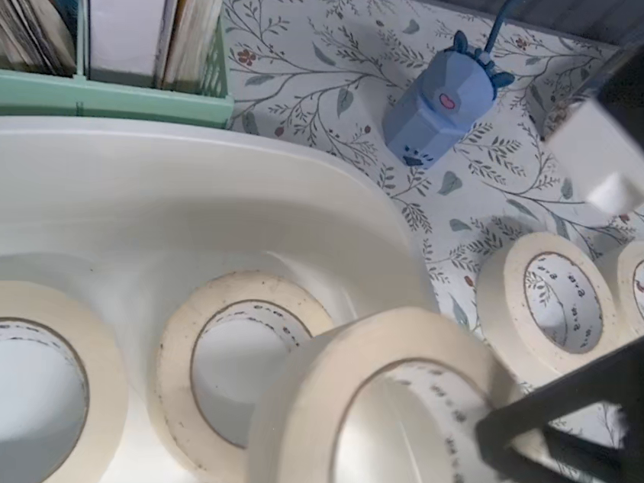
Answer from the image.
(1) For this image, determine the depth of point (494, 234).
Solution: 46.8 centimetres
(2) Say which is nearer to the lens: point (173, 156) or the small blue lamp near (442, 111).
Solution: point (173, 156)
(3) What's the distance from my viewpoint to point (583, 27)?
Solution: 68.2 centimetres
